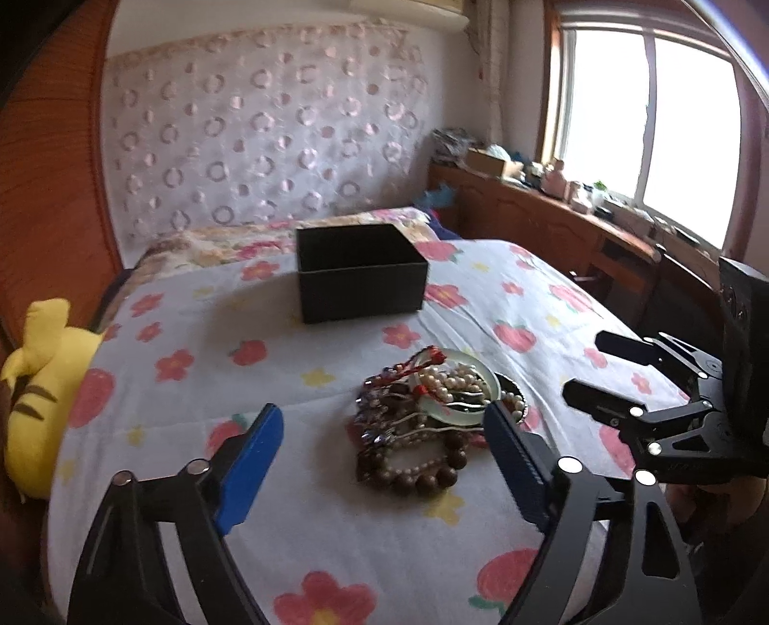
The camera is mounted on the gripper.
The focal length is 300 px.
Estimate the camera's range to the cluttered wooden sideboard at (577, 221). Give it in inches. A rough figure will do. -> approximately 44 in
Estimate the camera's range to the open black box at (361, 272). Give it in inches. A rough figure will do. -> approximately 10 in
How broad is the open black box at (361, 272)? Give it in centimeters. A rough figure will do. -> approximately 12 cm
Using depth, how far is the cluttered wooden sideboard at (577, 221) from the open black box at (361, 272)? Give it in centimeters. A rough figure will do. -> approximately 135 cm
